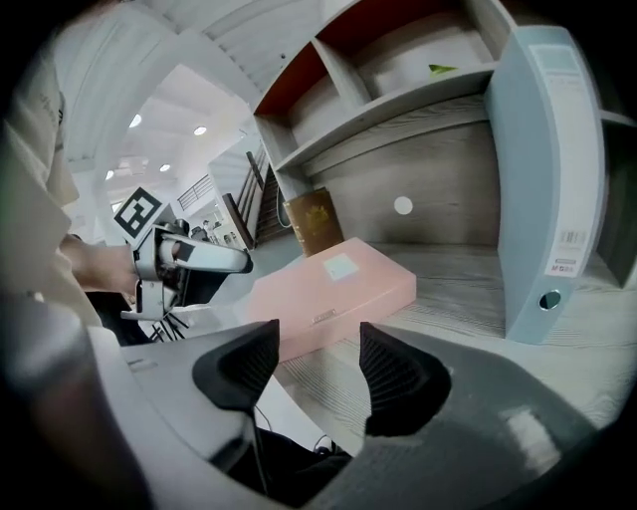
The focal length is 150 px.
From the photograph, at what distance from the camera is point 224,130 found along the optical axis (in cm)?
313.8

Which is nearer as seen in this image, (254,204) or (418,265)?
(418,265)

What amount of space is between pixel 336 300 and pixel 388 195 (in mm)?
322

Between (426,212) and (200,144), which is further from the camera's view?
(200,144)

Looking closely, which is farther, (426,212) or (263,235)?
(263,235)

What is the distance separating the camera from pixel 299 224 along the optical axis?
46.9 centimetres

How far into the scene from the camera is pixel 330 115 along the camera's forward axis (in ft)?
1.148

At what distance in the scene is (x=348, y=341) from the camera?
222 millimetres

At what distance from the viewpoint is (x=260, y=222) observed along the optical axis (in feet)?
12.319

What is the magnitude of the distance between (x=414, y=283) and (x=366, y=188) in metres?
0.308

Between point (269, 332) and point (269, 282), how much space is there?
31.0cm

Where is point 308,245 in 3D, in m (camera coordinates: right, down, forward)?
(-0.035, -0.016, 0.499)

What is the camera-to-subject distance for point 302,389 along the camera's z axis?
17.0cm

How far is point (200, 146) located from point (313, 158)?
5.032 metres

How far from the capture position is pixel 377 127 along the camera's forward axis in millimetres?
285

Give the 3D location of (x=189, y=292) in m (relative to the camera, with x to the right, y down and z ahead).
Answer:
(-0.187, 0.061, 0.175)

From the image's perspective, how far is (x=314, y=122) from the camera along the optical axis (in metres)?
0.396

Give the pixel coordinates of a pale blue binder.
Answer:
(546, 179)
